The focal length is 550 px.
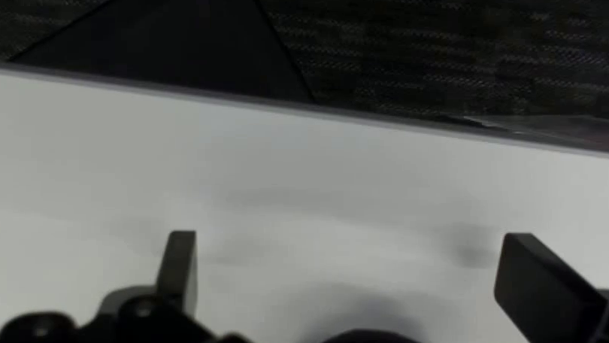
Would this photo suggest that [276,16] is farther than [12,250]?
Yes

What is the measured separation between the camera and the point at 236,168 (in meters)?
0.165

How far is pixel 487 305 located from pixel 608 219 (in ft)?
0.145

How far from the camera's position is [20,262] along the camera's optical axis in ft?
0.540

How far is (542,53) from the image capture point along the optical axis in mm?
1013

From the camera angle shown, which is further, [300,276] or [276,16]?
[276,16]

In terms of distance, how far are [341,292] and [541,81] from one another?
3.143 ft

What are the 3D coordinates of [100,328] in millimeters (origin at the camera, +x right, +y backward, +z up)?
(-42, -110, -33)

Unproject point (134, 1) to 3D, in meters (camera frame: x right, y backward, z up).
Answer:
(-0.273, -0.875, 0.275)

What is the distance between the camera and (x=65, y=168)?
0.528 feet

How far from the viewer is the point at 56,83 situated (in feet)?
0.515

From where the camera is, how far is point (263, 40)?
0.908 m

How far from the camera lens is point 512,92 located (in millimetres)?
1022

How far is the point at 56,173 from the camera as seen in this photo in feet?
0.528

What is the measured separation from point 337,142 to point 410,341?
62 mm

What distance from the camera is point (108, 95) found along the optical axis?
0.521 feet

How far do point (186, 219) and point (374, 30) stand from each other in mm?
861

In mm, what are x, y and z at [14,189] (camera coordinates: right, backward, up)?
(-89, -161, -6)

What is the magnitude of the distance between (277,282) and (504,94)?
93.6cm

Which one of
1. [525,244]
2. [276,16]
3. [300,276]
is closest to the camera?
[525,244]

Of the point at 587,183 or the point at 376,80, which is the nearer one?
the point at 587,183

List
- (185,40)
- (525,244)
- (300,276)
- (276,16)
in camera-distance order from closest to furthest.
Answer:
(525,244)
(300,276)
(185,40)
(276,16)

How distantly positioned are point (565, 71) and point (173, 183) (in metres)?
1.006
